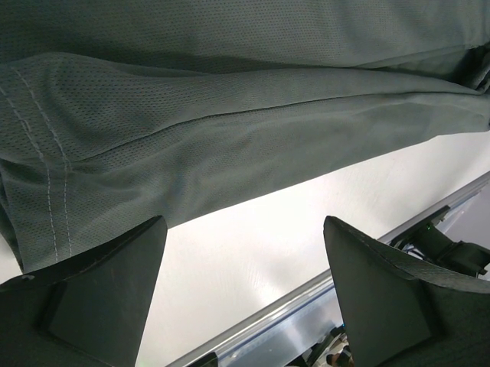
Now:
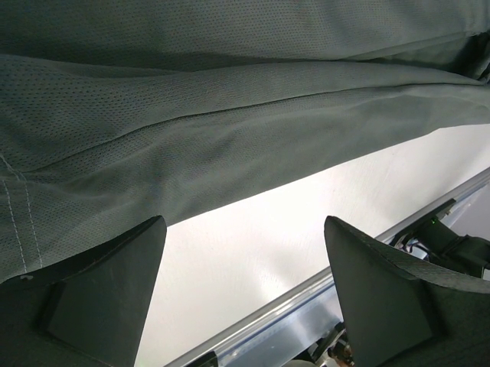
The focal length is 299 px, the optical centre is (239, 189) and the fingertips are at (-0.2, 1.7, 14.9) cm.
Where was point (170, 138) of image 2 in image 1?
[197, 136]
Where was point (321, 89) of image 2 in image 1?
[334, 94]
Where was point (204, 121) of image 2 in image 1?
[229, 120]
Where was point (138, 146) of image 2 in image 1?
[170, 142]
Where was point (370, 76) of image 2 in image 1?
[378, 83]
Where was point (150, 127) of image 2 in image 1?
[182, 124]
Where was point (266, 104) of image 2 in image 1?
[285, 106]
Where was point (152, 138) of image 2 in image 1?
[183, 134]
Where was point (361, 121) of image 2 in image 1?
[367, 126]
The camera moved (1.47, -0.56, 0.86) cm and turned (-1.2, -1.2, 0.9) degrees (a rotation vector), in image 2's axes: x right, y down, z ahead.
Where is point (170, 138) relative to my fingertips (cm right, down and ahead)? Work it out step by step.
Same point in image 1: (197, 136)
Lens distortion: small
With the camera's turn undone = (197, 136) rotated by (1.2, 1.2, -0.9) degrees = (202, 130)
Shift in x = 202 - 170 = 32 px
Pixels from centre = 202 - 239 = -37 px
Depth = (focal length × move right - pixels from centre × move ahead) / shift = (299 × 1.47 - (-37) × 0.86) / 32 = (439.53 - (-31.82)) / 32 = 471.35 / 32 = 14.7 cm
Right of the camera = (x - centre x) × depth / focal length = (170 - 239) × 14.7 / 299 = -3.4 cm
Down from the camera = (y - centre y) × depth / focal length = (138 - 189) × 14.7 / 299 = -2.5 cm
From the fingertips = (right, down, depth) - fingertips = (-3.4, -2.5, 14.7) - (-0.2, 1.7, 14.9) = (-3.2, -4.2, -0.2) cm
Between the fingers? no
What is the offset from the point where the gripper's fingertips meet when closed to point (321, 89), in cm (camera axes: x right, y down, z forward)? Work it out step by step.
Same point in image 1: (334, 94)
Lens distortion: small
With the camera's turn undone = (334, 94) rotated by (1.2, 1.2, -0.9) degrees = (340, 85)
Shift in x = 340 - 321 = 19 px
Pixels from centre = 340 - 239 = 101 px
Depth = (focal length × move right - pixels from centre × move ahead) / shift = (299 × 1.47 - 101 × 0.86) / 19 = (439.53 - 86.86) / 19 = 352.67 / 19 = 18.6 cm
Right of the camera = (x - centre x) × depth / focal length = (321 - 239) × 18.6 / 299 = 5.1 cm
Down from the camera = (y - centre y) × depth / focal length = (89 - 189) × 18.6 / 299 = -6.2 cm
From the fingertips = (right, down, depth) - fingertips = (5.1, -6.2, 18.6) - (-0.2, 1.7, 14.9) = (5.3, -7.9, 3.7) cm
Between the fingers? no
